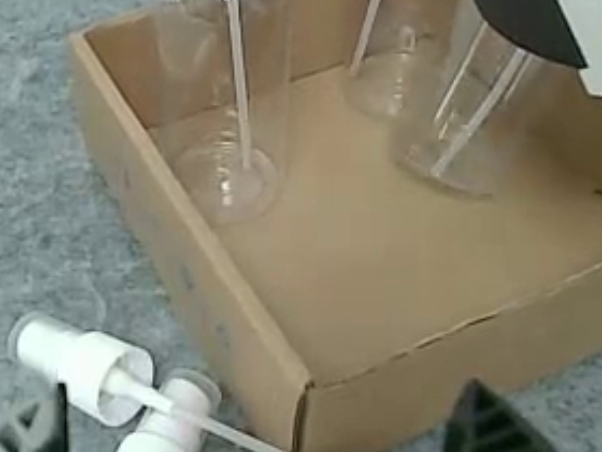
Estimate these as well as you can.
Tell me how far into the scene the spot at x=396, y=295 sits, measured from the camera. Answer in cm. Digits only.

31.0

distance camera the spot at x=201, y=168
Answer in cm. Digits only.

31.9

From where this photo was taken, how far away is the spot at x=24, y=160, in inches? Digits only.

13.0

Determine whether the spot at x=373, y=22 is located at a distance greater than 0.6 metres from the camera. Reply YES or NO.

NO

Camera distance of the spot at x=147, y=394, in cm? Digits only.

25.3

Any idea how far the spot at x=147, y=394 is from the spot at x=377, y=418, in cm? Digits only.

6.0

